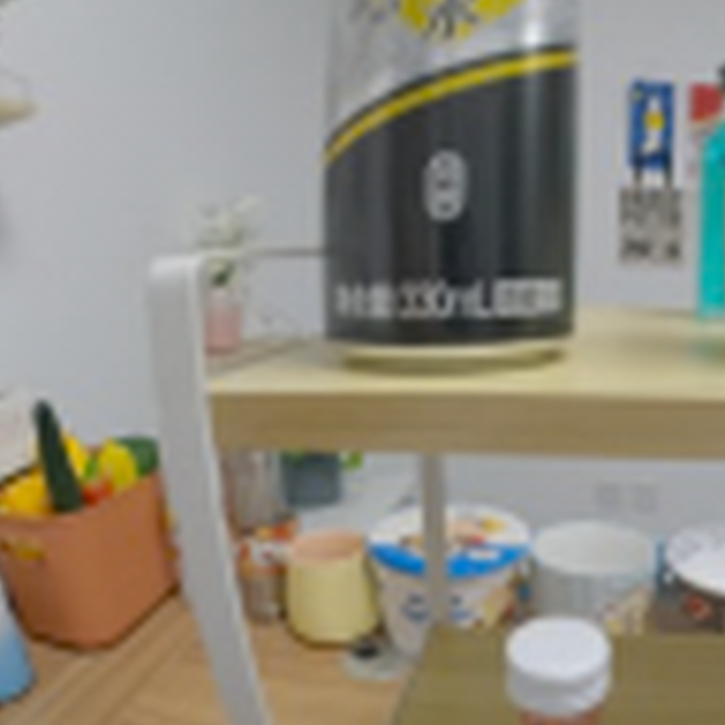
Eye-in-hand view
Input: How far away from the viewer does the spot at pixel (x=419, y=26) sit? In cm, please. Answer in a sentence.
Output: I'd estimate 11.2 centimetres.
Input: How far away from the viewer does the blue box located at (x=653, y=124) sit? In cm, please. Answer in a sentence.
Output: I'd estimate 166.7 centimetres.
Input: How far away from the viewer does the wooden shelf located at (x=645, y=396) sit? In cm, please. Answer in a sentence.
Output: I'd estimate 9.8 centimetres.
